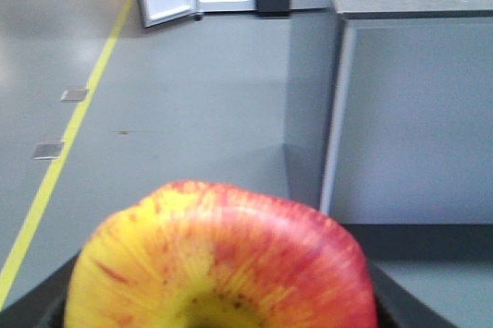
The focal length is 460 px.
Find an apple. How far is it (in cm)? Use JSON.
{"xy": [217, 294], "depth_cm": 8.7}
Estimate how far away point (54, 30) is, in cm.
298.3
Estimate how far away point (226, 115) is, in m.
2.203
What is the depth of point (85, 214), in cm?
175.0
